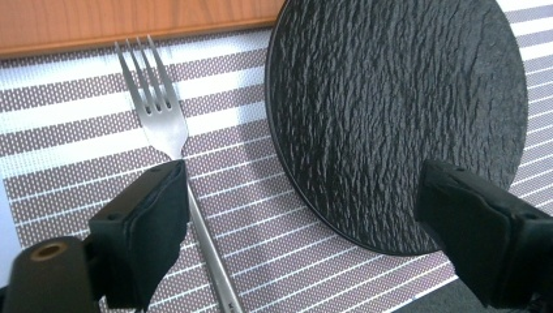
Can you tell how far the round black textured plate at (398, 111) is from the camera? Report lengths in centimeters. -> about 20.1 centimeters
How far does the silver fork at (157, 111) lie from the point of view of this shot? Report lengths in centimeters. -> about 16.6 centimeters
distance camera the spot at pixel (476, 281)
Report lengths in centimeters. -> about 7.2 centimeters
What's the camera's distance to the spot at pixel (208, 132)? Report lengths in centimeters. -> about 17.6 centimeters
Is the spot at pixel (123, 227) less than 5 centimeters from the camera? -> no
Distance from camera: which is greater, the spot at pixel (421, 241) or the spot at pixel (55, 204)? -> the spot at pixel (421, 241)
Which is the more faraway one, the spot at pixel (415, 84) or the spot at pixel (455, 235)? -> the spot at pixel (415, 84)
